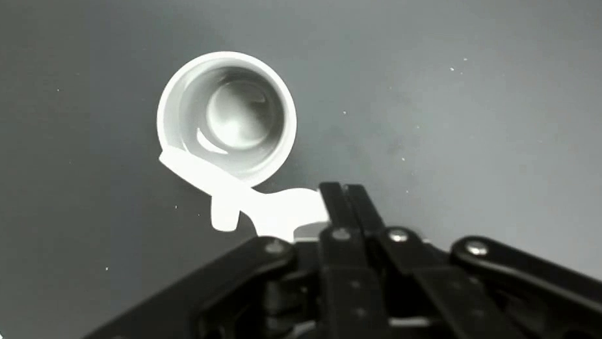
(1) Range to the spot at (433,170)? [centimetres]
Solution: 42.7 cm
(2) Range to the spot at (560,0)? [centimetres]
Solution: 40.6 cm
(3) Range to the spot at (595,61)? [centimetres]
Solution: 41.6 cm
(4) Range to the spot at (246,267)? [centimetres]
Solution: 11.2 cm
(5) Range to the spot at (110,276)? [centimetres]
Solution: 43.5 cm
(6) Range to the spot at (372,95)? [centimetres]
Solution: 41.4 cm
